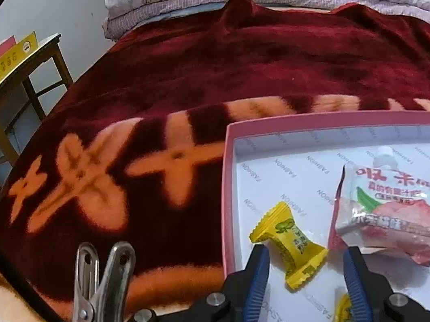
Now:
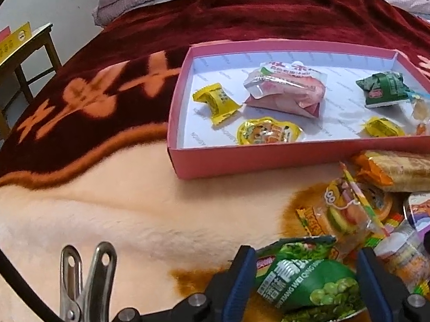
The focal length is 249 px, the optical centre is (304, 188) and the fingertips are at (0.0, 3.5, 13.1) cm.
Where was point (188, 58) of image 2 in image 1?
[231, 146]
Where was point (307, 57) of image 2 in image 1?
[392, 133]
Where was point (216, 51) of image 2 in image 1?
[267, 130]
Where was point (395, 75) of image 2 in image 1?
out of view
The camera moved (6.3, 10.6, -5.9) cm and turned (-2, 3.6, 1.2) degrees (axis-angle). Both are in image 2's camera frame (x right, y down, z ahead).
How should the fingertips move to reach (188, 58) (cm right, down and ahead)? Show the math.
In image 1: (231, 146)
Lens distortion: too large to triangulate
Estimated depth ≈ 21.8 cm
Right of the camera ≈ -12.4 cm
Down from the camera ≈ -13.9 cm
From the fingertips = (right, down, depth) - fingertips = (-12.4, -13.9, 21.8) - (0.0, 3.5, 13.1) = (-12.4, -17.4, 8.7) cm
If I closed now, would that point be between the fingertips? no
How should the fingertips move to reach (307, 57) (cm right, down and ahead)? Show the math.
In image 1: (392, 133)
Lens distortion: too large to triangulate
Estimated depth ≈ 28.0 cm
Right of the camera ≈ 0.4 cm
Down from the camera ≈ -16.4 cm
From the fingertips = (right, down, depth) - fingertips = (0.4, -16.4, 28.0) - (0.0, 3.5, 13.1) = (0.4, -19.9, 14.9) cm
If I closed now, would that point be between the fingertips? no
